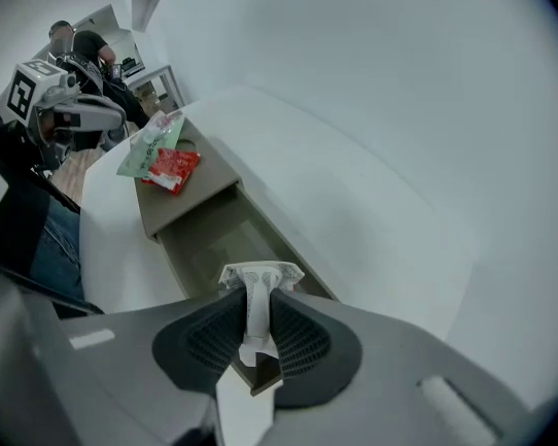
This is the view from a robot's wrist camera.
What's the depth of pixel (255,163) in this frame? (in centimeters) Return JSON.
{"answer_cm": 25.9}
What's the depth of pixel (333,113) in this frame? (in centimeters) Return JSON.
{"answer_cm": 29.0}
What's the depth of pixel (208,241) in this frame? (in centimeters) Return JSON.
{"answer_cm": 19.4}
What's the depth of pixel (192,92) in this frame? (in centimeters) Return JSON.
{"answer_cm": 92.4}
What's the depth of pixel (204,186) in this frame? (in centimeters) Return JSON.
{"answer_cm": 15.4}
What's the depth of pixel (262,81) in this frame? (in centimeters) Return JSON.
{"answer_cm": 37.0}
